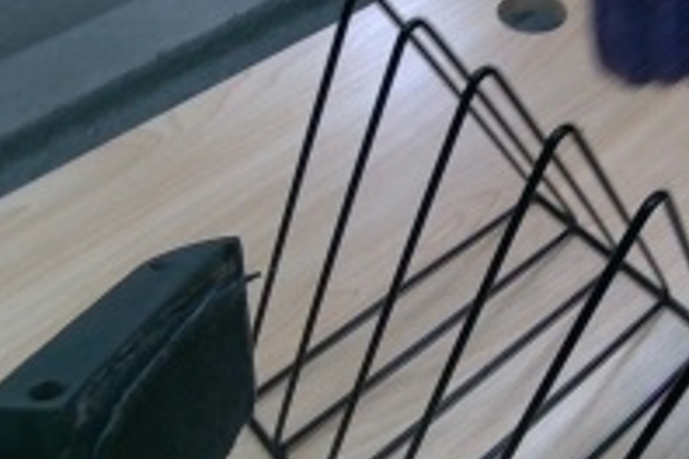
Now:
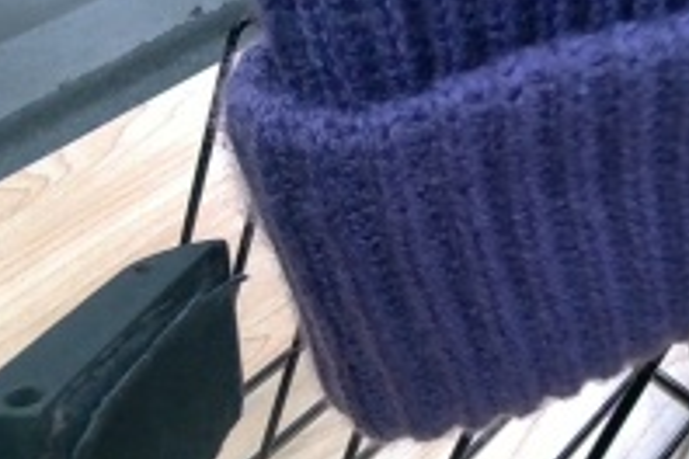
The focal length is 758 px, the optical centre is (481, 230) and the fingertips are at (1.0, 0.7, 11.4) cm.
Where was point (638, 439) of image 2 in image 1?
out of view
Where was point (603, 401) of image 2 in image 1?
[673, 370]
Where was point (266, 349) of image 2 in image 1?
[355, 302]
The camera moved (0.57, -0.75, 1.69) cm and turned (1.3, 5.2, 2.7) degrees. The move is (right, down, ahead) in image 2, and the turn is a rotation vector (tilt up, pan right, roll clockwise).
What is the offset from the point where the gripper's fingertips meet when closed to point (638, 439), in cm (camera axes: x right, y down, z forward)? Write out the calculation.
Same point in image 1: out of view, so can't triangulate
Depth by eye ≈ 33.3 cm
Right of the camera = (x - centre x) * depth / focal length = (638 - 481) * 33.3 / 758 = 6.9 cm
Down from the camera = (y - centre y) * depth / focal length = (439 - 230) * 33.3 / 758 = 9.2 cm
Offset = (right, down, depth) - fingertips = (6.9, 9.2, 33.3) - (1.0, 0.7, 11.4) = (5.9, 8.5, 21.9) cm
Between the fingers? no
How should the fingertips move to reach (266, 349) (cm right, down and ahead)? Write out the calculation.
Same point in image 1: (355, 302)
Lens distortion: small
Without the rotation = (355, 302) rotated by (-1.3, -5.2, -2.7) degrees = (287, 329)
Parallax in x = 287 - 266 = 21 px
Pixels from centre = 287 - 481 = -194 px
Depth = (focal length * move right - pixels from centre * move ahead) / parallax = (758 * 0.57 - (-194) * 1.69) / 21 = (432.06 - (-327.86)) / 21 = 759.92 / 21 = 36.2 cm
Right of the camera = (x - centre x) * depth / focal length = (266 - 481) * 36.2 / 758 = -10.3 cm
Down from the camera = (y - centre y) * depth / focal length = (349 - 230) * 36.2 / 758 = 5.7 cm
Offset = (right, down, depth) - fingertips = (-10.3, 5.7, 36.2) - (1.0, 0.7, 11.4) = (-11.3, 5.0, 24.8) cm
Between the fingers? no
